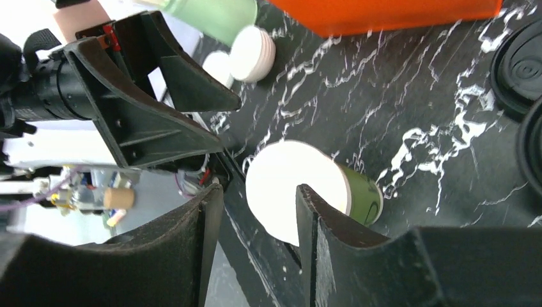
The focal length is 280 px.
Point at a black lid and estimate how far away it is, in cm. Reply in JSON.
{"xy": [516, 63], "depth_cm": 21.7}
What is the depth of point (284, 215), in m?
0.245
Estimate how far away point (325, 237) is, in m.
0.077
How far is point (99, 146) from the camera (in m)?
0.455
